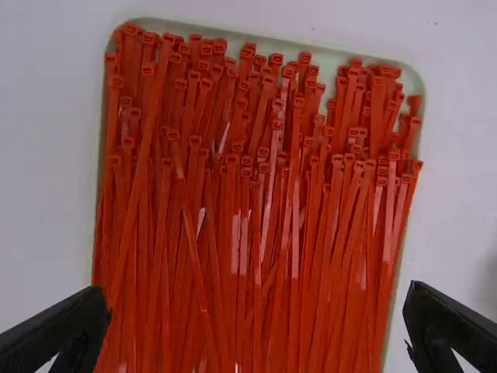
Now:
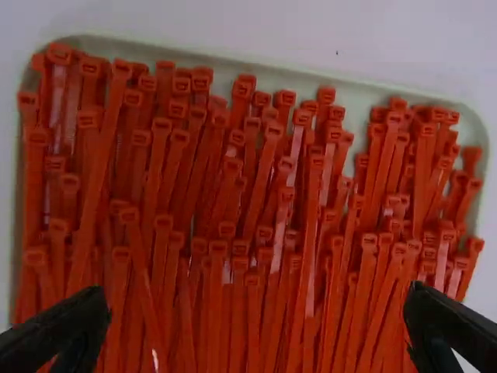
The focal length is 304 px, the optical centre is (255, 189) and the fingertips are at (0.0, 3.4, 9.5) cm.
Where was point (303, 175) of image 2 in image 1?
[289, 112]
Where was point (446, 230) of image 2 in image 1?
[393, 152]
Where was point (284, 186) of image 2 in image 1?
[276, 119]
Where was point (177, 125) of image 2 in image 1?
[204, 76]
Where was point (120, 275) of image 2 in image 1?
[166, 177]
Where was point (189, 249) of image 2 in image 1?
[211, 161]
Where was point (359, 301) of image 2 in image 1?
[331, 204]
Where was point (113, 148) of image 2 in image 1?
[163, 90]
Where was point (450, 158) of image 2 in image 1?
[397, 102]
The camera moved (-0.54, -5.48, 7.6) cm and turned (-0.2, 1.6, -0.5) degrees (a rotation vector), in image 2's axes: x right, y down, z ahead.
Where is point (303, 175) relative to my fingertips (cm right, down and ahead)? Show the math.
Same point in image 1: (289, 112)
Lens distortion: small
Without the rotation = (289, 112) rotated by (0.2, -1.6, 0.5) degrees = (281, 111)
Shift in y = 111 - 175 = -64 px
Pixels from centre = 111 - 189 = -78 px
Depth = (focal length * move down - pixels from centre * move ahead) / shift = (304 * (-5.48) - (-78) * 7.6) / (-64) = (-1665.92 - (-592.8)) / (-64) = -1073.12 / (-64) = 16.8 cm
Right of the camera = (x - centre x) * depth / focal length = (303 - 255) * 16.8 / 304 = 2.7 cm
Down from the camera = (y - centre y) * depth / focal length = (175 - 189) * 16.8 / 304 = -0.8 cm
From the fingertips = (right, down, depth) - fingertips = (2.7, -0.8, 16.8) - (0.0, 3.4, 9.5) = (2.7, -4.2, 7.3) cm
Would closing now pinch that exact spot? no
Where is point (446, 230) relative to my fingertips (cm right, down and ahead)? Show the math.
Same point in image 1: (393, 152)
Lens distortion: small
Without the rotation = (393, 152) rotated by (0.2, -1.6, 0.5) degrees = (383, 153)
Shift in y = 153 - 230 = -77 px
Pixels from centre = 153 - 189 = -36 px
Depth = (focal length * move down - pixels from centre * move ahead) / shift = (304 * (-5.48) - (-36) * 7.6) / (-77) = (-1665.92 - (-273.6)) / (-77) = -1392.32 / (-77) = 18.1 cm
Right of the camera ~ 11.5 cm
Down from the camera ~ 2.5 cm
From the fingertips = (right, down, depth) - fingertips = (11.5, 2.5, 18.1) - (0.0, 3.4, 9.5) = (11.5, -0.9, 8.6) cm
Would closing now pinch that exact spot? no
